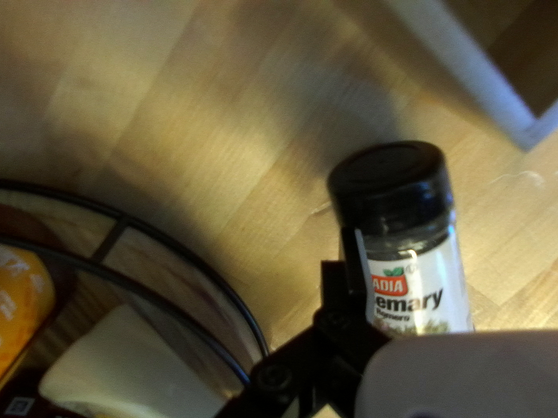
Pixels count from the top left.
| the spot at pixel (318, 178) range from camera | 0.178 m. |
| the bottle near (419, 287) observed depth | 0.148 m. |
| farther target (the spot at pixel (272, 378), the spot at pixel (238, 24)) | The spot at pixel (238, 24). |
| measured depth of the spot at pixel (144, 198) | 0.182 m. |
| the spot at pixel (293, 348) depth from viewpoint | 0.103 m. |
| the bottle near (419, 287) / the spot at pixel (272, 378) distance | 0.078 m. |
